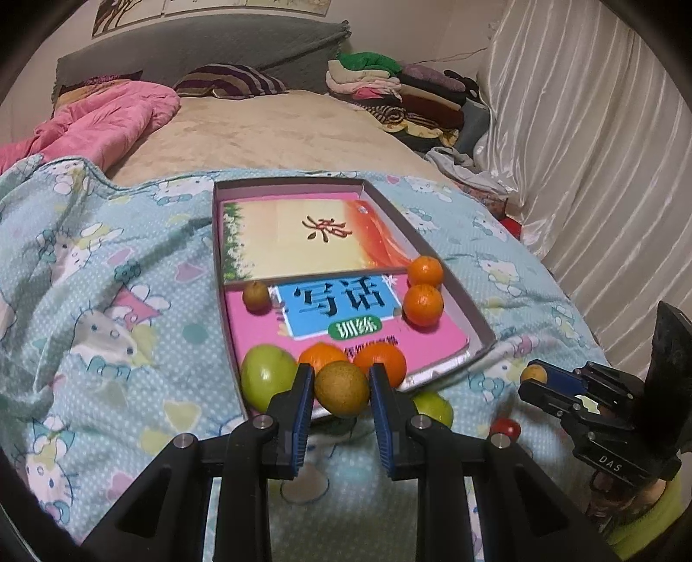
Which sits in front relative to the camera, the spot at pixel (344, 247) or the brown fruit at (342, 389)?
Answer:
Comparing the spot at pixel (344, 247) with the brown fruit at (342, 389), the nearer to the camera is the brown fruit at (342, 389).
How far off is the spot at pixel (447, 420) from whoever took this picture?
Answer:
In this image, the depth of the spot at pixel (447, 420) is roughly 17.0 cm.
The spot at pixel (280, 196) or the spot at pixel (362, 472), which one's closer?
Answer:
Looking at the spot at pixel (362, 472) and the spot at pixel (280, 196), the camera sits closer to the spot at pixel (362, 472).
depth of the spot at pixel (498, 166)
Answer:
Along the camera's viewing axis, the spot at pixel (498, 166) is 135.2 cm out.
